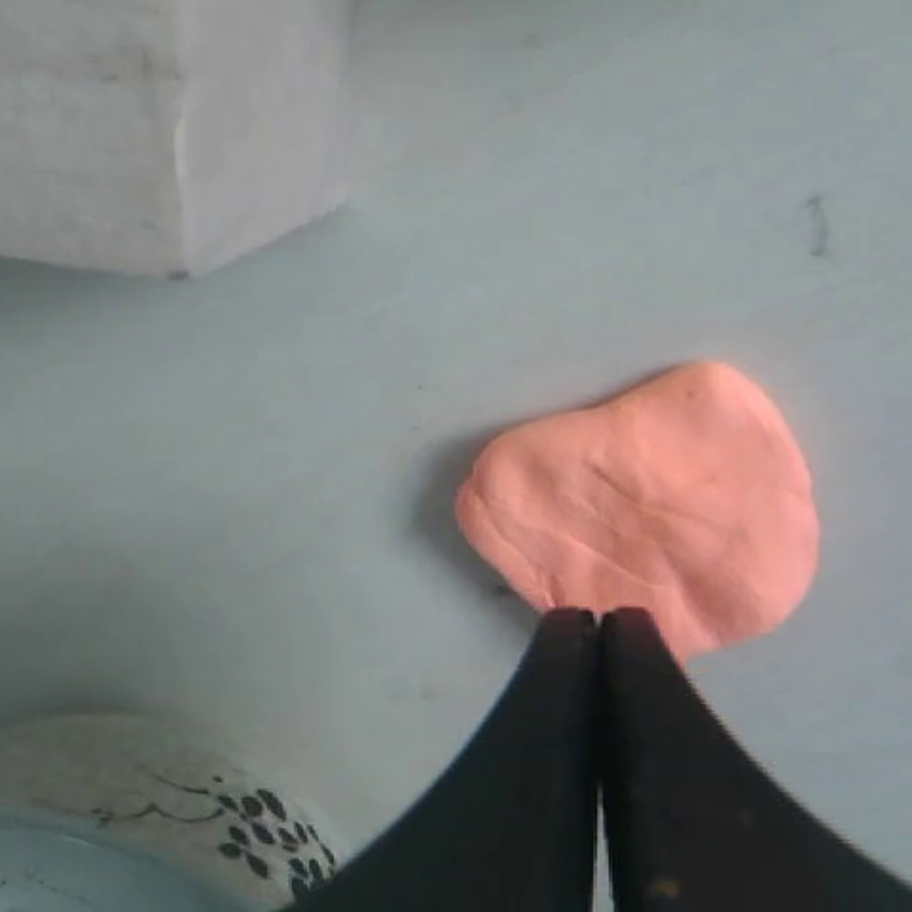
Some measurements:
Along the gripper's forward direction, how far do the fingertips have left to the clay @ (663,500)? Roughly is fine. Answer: around 2 inches
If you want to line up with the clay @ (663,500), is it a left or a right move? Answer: right
